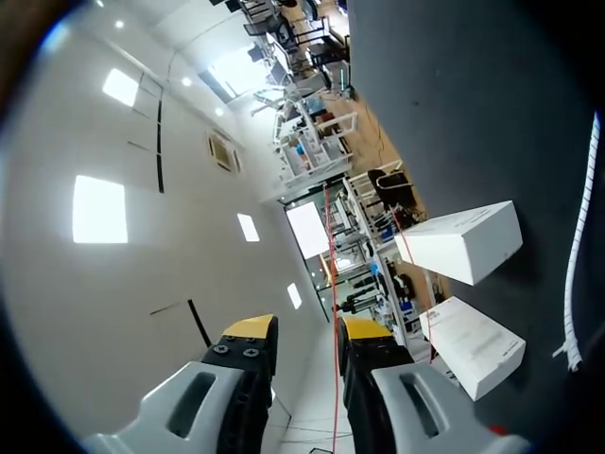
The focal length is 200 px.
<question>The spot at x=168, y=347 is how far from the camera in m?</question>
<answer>1.20m</answer>
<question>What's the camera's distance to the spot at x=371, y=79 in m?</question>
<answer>0.36m</answer>
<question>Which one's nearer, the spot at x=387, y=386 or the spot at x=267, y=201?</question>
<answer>The spot at x=387, y=386</answer>
